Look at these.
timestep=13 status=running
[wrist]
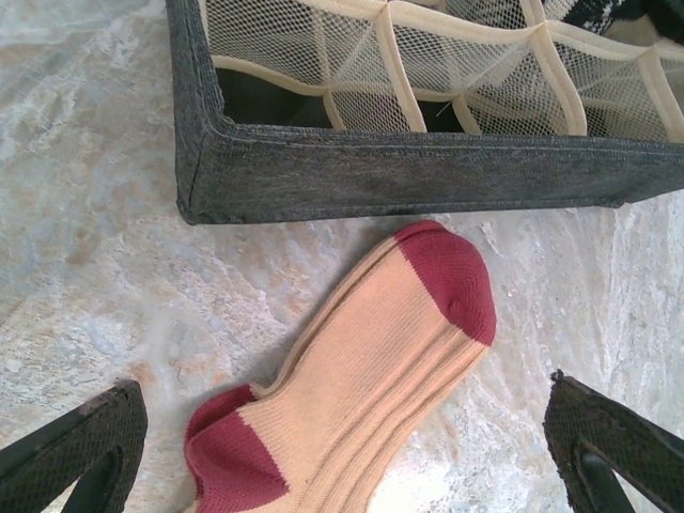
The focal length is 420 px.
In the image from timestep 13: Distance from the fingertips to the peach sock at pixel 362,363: 126 millimetres.
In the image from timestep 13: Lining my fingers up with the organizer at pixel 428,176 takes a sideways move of 34 millimetres right.
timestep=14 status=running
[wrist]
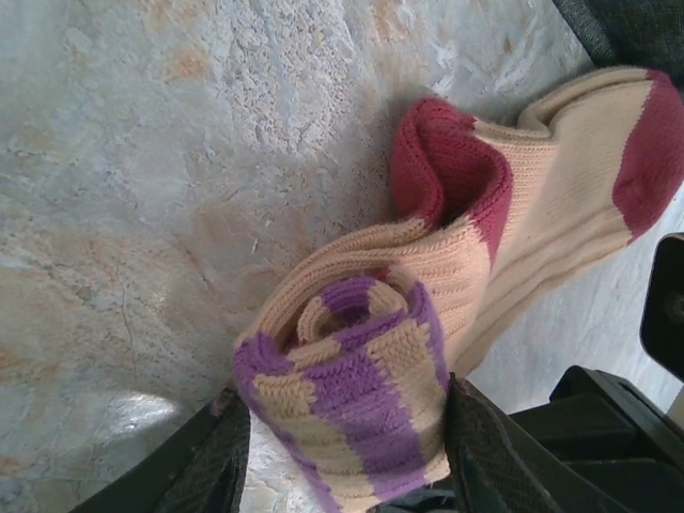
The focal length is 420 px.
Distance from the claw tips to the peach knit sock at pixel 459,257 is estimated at 42 millimetres.
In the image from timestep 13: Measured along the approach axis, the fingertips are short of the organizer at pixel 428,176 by 99 millimetres.
